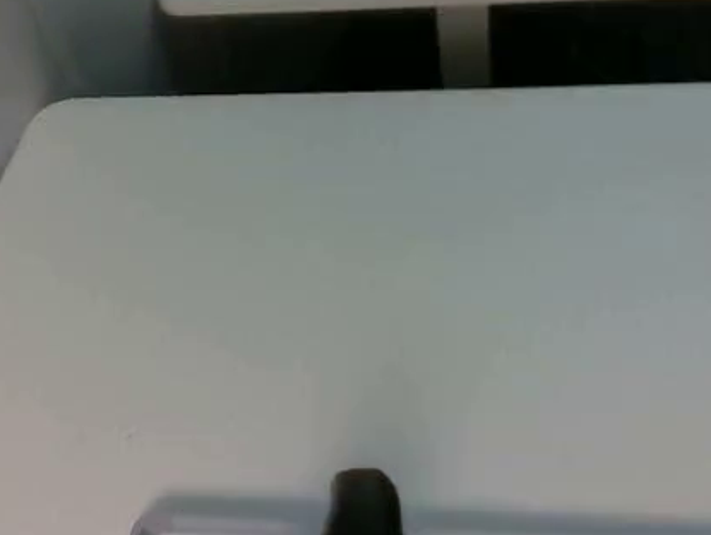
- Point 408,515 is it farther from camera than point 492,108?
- no
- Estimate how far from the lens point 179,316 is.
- 77.0 cm
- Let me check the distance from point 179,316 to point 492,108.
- 31.1 cm
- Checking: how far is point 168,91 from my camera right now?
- 114.0 cm
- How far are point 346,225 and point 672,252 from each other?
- 23.4 cm
